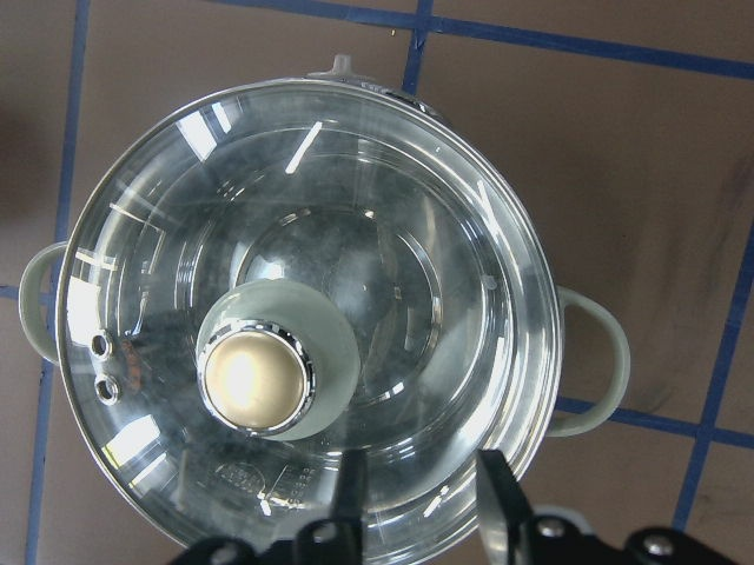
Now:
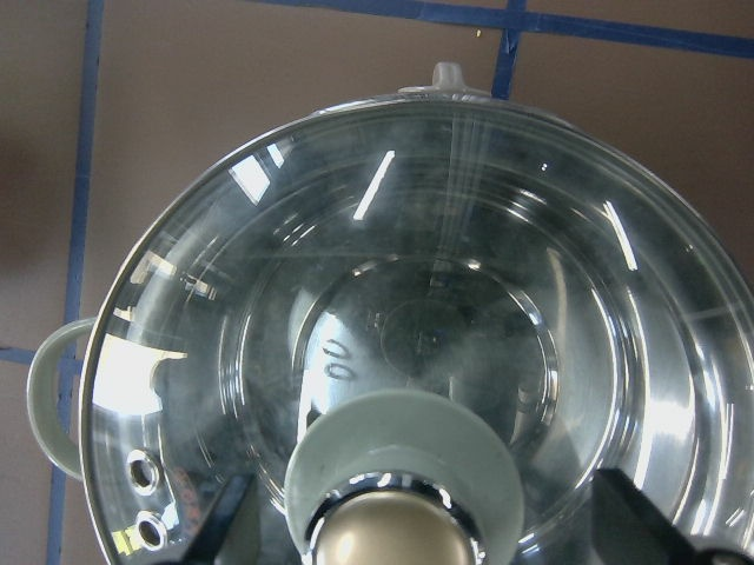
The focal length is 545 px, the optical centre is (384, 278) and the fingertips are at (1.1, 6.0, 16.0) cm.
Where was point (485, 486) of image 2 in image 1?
[332, 345]
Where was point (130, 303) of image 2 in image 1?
[95, 227]
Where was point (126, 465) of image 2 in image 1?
[89, 340]
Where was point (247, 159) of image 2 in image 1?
[191, 115]
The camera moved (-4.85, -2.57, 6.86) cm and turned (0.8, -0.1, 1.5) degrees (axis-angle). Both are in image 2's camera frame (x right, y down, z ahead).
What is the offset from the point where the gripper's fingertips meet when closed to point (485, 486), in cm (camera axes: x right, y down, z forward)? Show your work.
In image 1: (332, 345)
Lens distortion: small
Corrected for the turn = (332, 345) rotated by (-0.8, 0.1, -1.5) degrees = (335, 354)
Shift in x = 335 - 485 = -150 px
Pixels from centre = 335 - 384 = -49 px
Depth = (focal length × move right - pixels from centre × move ahead) / shift = (545 × (-4.85) - (-49) × 6.86) / (-150) = (-2643.25 - (-336.14)) / (-150) = -2307.11 / (-150) = 15.4 cm
Right of the camera = (x - centre x) × depth / focal length = (485 - 384) × 15.4 / 545 = 2.9 cm
Down from the camera = (y - centre y) × depth / focal length = (486 - 278) × 15.4 / 545 = 5.9 cm
From the fingertips = (right, down, depth) - fingertips = (2.9, 5.9, 15.4) - (1.1, 6.0, 16.0) = (1.8, -0.1, -0.6) cm
Is that point where the fingertips would close? yes
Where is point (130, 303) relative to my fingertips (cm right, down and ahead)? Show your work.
In image 1: (95, 227)
Lens distortion: small
Corrected for the turn = (95, 227) rotated by (-0.8, 0.1, -1.5) degrees = (95, 242)
Shift in y = 242 - 303 = -61 px
Pixels from centre = 242 - 278 = -36 px
Depth = (focal length × move down - pixels from centre × move ahead) / shift = (545 × (-2.57) - (-36) × 6.86) / (-61) = (-1400.65 - (-246.96)) / (-61) = -1153.69 / (-61) = 18.9 cm
Right of the camera = (x - centre x) × depth / focal length = (130 - 384) × 18.9 / 545 = -8.8 cm
Down from the camera = (y - centre y) × depth / focal length = (303 - 278) × 18.9 / 545 = 0.9 cm
From the fingertips = (right, down, depth) - fingertips = (-8.8, 0.9, 18.9) - (1.1, 6.0, 16.0) = (-9.9, -5.1, 2.9) cm
Is that point where the fingertips would close? no
